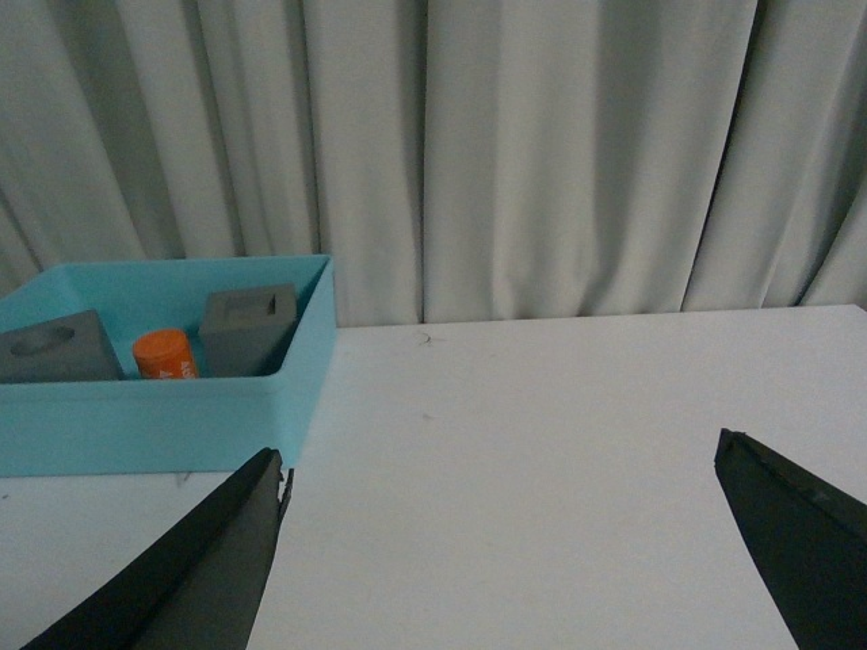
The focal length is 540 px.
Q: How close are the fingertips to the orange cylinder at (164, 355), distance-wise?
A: 17.5 inches
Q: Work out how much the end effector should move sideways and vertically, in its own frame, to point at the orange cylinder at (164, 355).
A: left 9.7 inches, down 7.3 inches
